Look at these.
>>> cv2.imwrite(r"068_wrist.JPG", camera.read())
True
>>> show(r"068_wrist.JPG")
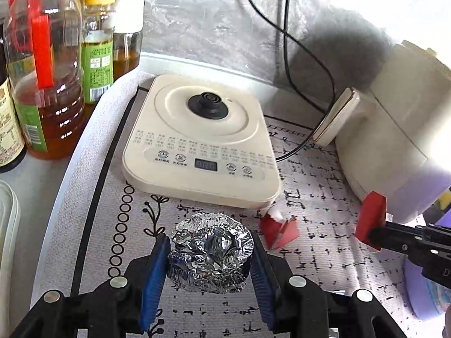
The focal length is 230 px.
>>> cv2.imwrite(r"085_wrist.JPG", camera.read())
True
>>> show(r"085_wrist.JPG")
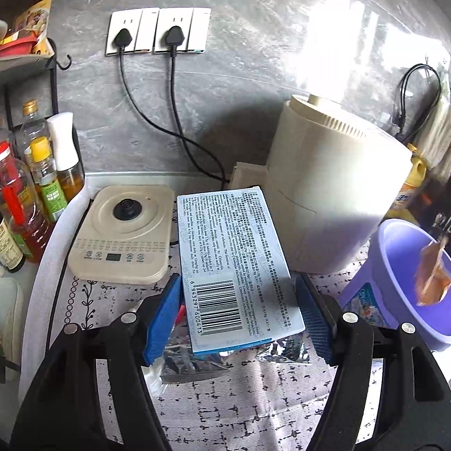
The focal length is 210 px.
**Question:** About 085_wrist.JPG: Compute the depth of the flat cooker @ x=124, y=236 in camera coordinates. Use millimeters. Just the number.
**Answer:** 312

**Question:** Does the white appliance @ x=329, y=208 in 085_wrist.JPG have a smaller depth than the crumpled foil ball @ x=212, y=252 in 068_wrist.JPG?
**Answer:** No

